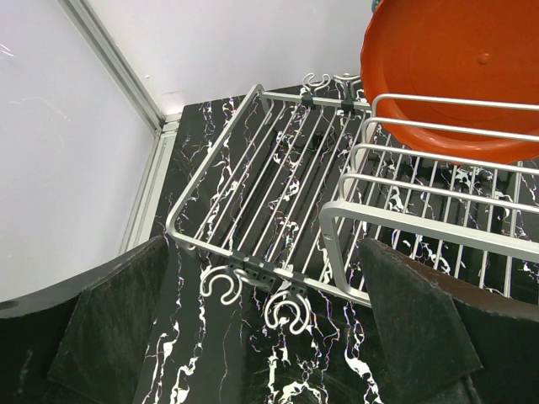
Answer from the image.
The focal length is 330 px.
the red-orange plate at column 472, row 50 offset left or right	right by 0.151 m
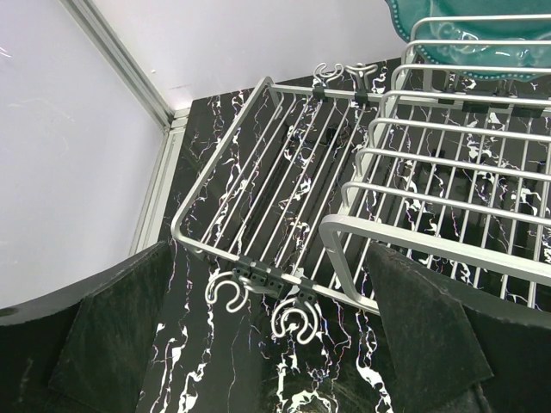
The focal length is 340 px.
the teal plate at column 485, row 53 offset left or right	right by 0.185 m
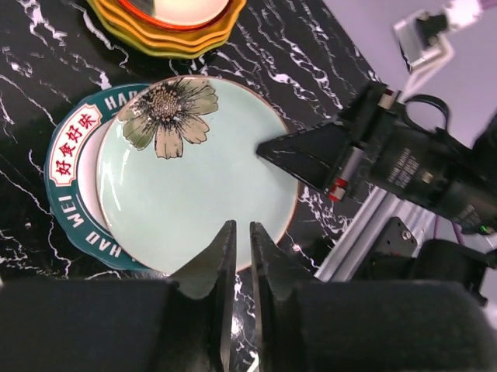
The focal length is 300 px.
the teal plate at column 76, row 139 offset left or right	left by 0.169 m
